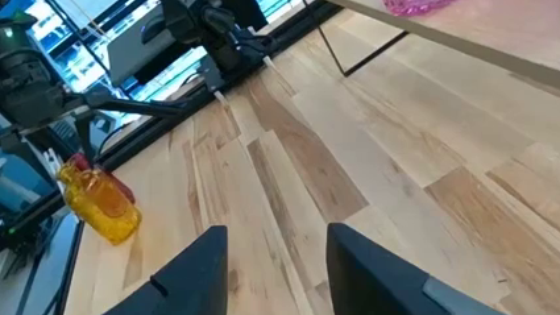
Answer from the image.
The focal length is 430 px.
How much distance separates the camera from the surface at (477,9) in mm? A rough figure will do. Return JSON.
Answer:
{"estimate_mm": 262}
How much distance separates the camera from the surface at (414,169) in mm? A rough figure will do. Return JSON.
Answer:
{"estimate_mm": 406}
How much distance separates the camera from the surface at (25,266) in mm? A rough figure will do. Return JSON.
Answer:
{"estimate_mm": 2829}
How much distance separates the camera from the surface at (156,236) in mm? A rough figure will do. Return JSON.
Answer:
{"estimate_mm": 553}
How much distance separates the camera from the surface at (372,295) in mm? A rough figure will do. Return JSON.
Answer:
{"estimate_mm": 77}
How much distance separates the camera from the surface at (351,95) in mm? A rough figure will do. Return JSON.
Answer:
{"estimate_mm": 556}
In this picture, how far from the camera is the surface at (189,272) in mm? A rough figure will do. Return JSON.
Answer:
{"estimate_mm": 75}
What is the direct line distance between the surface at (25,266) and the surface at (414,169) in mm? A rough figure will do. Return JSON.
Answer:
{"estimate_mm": 3185}
